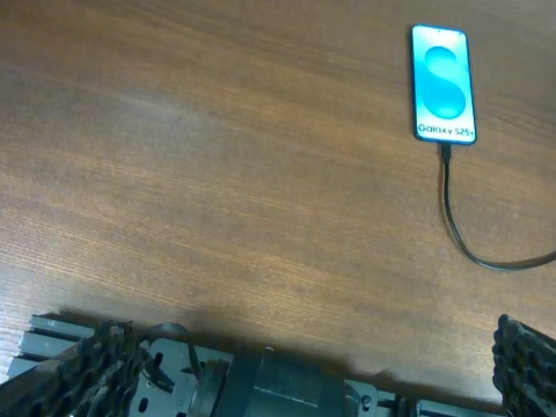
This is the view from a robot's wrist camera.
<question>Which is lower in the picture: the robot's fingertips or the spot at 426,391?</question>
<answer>the spot at 426,391</answer>
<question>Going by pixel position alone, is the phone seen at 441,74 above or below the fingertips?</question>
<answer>above</answer>
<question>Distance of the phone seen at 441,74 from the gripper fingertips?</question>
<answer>440 mm</answer>
